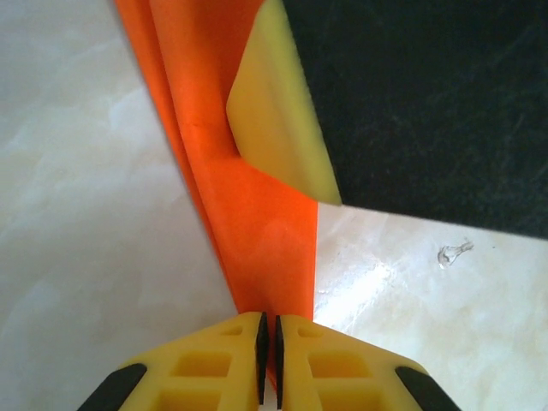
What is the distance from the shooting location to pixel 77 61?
0.268 feet

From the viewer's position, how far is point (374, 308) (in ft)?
0.341

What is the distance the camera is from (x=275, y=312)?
0.094m

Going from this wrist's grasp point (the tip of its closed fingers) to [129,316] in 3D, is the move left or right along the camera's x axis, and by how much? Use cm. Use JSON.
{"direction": "left", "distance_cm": 3.7}

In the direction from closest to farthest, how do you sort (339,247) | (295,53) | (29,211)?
(295,53) → (29,211) → (339,247)

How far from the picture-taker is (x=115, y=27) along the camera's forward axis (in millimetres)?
84

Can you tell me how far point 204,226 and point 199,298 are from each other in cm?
1.9

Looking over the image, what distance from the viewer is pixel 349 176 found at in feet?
0.171

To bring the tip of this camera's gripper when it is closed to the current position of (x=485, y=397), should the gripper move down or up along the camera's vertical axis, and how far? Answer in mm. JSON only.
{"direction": "down", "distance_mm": 32}

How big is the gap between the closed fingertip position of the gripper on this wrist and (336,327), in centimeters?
2.1

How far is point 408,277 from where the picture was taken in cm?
10.7

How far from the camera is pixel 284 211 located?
0.312 feet

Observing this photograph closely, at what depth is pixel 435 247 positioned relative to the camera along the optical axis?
4.29 inches

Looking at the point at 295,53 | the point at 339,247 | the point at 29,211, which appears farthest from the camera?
the point at 339,247

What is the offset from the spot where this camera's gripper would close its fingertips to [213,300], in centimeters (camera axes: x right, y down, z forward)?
(-1.6, -0.9, -0.2)

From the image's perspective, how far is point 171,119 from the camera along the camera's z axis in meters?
0.087

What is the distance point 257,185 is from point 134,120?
36mm

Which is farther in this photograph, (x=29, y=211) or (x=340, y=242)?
(x=340, y=242)

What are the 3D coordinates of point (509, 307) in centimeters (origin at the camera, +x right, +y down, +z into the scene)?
(8.5, 3.5, 11.7)

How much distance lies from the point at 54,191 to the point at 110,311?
3.3 centimetres

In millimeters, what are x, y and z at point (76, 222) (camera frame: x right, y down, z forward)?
(-47, 3, 83)

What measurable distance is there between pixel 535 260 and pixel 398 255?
0.057m

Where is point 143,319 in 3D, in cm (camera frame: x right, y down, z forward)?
(-3.3, 2.9, 8.7)

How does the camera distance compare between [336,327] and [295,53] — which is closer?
[295,53]

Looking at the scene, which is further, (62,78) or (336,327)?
(336,327)
